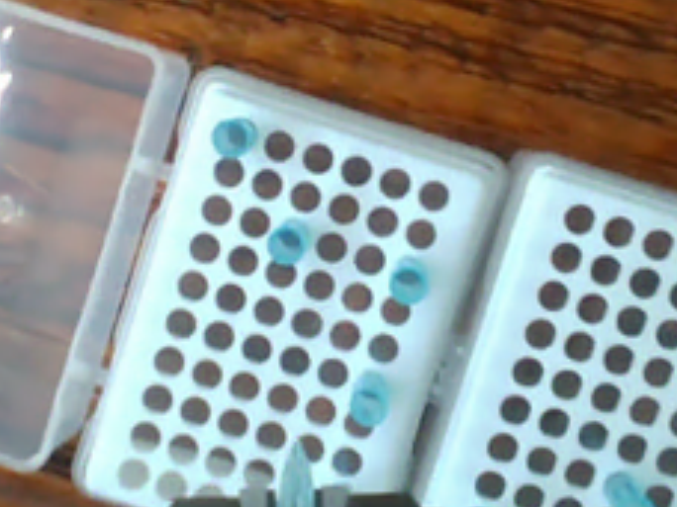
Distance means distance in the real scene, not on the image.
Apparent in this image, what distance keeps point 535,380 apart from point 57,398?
129mm

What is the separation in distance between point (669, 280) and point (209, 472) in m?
0.130

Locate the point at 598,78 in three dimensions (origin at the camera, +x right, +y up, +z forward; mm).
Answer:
(77, 52, 395)

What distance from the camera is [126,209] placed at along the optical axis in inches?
14.32

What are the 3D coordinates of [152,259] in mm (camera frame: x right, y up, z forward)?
(-49, -2, 352)

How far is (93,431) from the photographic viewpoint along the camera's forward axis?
362 mm

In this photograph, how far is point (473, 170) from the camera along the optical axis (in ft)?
1.131

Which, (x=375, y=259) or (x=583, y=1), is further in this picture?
(x=583, y=1)

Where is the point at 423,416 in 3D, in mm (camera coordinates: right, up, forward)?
(23, -43, 363)

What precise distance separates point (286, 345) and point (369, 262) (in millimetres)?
31

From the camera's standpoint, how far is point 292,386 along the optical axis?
35.4 cm

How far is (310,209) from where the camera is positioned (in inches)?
13.67

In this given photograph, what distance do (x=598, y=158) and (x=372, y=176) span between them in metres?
0.087

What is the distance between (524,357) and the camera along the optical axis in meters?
0.353

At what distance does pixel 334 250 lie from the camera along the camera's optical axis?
348 mm

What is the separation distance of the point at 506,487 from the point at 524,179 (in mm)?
81

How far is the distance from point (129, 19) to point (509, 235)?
0.440ft

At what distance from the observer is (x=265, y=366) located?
35.4 centimetres

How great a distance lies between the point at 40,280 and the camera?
40.7 centimetres

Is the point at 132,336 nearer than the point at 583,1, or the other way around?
the point at 132,336

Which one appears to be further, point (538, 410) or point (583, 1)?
point (583, 1)
